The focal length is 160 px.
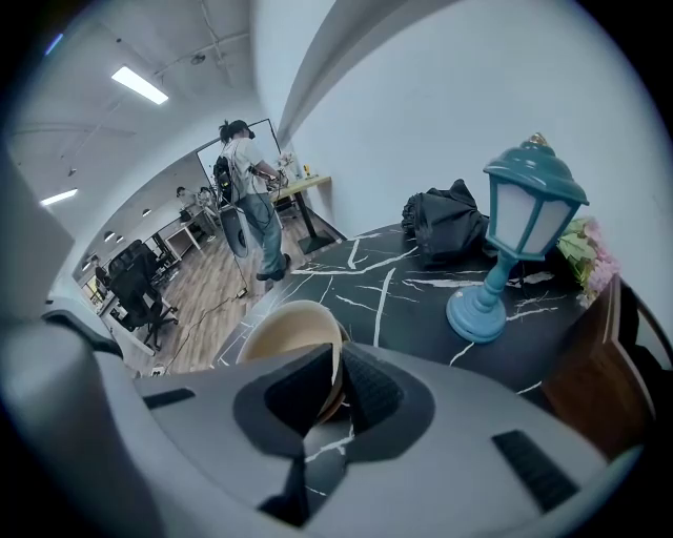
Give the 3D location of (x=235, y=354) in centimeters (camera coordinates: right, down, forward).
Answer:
(-14.8, 12.8, 19.3)

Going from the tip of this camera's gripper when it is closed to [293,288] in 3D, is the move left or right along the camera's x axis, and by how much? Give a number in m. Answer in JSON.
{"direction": "left", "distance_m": 0.068}

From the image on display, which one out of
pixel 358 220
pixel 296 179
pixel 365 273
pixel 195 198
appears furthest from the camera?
pixel 195 198

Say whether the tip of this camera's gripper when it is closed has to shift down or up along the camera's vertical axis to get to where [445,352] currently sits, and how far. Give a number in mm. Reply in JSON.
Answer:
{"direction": "down", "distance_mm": 37}

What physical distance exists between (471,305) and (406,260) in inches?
5.25

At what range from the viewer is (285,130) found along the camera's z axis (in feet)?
6.005

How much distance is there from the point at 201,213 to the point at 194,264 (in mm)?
1615

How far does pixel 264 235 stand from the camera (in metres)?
1.283

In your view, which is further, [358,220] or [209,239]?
[209,239]

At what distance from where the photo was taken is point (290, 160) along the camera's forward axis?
1438 mm

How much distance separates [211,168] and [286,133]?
1.240m

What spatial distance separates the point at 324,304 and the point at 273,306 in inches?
3.54

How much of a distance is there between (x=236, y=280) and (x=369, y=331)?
6.470 feet

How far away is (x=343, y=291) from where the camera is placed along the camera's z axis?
243 mm

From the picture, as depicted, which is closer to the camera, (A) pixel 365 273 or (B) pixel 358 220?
(A) pixel 365 273

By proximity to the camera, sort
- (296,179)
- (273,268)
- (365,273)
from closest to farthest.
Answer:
(365,273) < (273,268) < (296,179)

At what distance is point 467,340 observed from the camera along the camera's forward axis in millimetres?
137

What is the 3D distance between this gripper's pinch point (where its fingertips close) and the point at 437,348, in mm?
128

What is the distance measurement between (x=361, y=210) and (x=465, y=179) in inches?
31.04

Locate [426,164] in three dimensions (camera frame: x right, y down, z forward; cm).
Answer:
(32.4, -37.1, 46.5)

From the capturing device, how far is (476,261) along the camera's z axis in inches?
8.34

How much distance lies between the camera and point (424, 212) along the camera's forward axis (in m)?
0.237

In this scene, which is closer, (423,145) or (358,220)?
(423,145)

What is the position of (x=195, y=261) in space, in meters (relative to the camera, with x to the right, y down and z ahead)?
(-2.991, -0.140, 2.723)

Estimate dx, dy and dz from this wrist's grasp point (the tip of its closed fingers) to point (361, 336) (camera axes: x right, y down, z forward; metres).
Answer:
(0.037, 0.030, 0.073)

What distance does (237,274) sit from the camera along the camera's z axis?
1810 millimetres

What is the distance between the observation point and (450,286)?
0.197 meters
